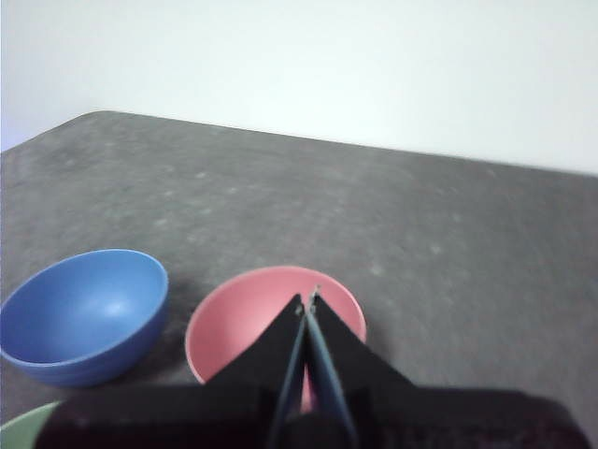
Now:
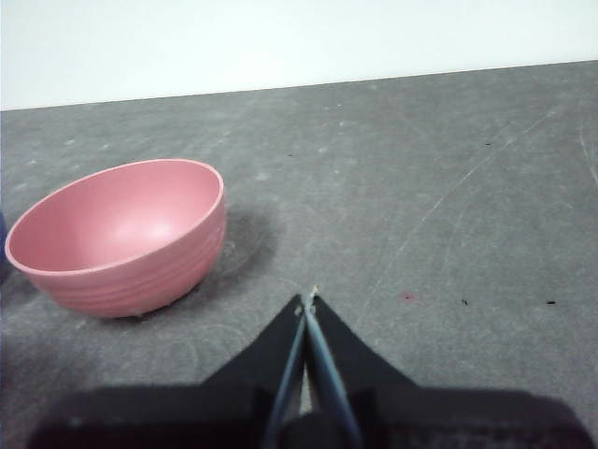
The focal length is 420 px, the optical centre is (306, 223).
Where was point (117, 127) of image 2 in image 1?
[241, 166]
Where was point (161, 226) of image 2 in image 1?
hidden
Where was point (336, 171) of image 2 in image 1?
[450, 284]
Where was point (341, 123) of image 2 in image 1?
[456, 217]
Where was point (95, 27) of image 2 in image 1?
[236, 63]
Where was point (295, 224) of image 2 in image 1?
[409, 344]
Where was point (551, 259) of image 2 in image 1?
out of view
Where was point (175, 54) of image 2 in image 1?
[302, 100]
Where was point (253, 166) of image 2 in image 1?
[369, 255]
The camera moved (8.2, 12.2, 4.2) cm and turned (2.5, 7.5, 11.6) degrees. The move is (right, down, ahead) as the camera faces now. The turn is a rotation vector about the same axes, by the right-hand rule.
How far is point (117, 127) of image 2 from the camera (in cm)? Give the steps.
Match in image 1: (241, 166)
Lens distortion: small
With the camera's turn undone = (241, 166) rotated by (-2.5, -7.5, -11.6) degrees = (175, 203)
Parallax in y = 203 - 127 = 76 px
Pixels from centre = 203 - 223 = -20 px
Depth = (focal length * move down - pixels from centre * move ahead) / parallax = (420 * 12.2 - (-20) * 4.2) / 76 = (5124 - (-84)) / 76 = 5208 / 76 = 68.5 cm
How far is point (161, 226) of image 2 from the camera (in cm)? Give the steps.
Match in image 1: hidden, so can't triangulate
Depth ~ 37.3 cm
